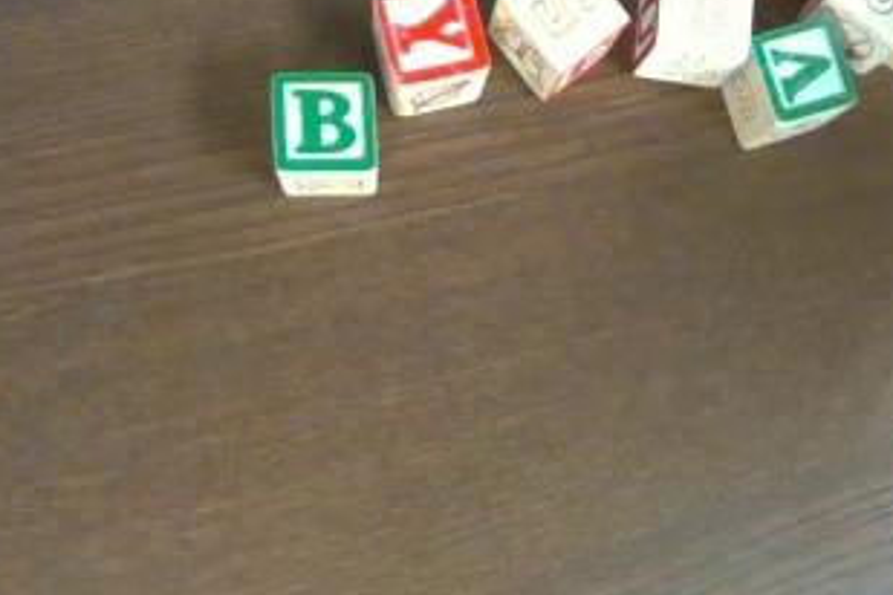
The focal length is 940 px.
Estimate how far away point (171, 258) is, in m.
0.297
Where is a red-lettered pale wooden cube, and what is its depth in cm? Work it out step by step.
Position in the image: (426, 15)
Opposite edges: (381, 55), (482, 33)
Apparent size = √((482 - 381)² + (55 - 33)²) = 103 px
Physical size ≈ 3.1 cm
Depth = focal length · physical size / apparent size = 940 · 3.1 / 103 = 28.3 cm
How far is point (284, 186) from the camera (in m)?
0.290
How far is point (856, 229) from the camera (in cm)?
33.4
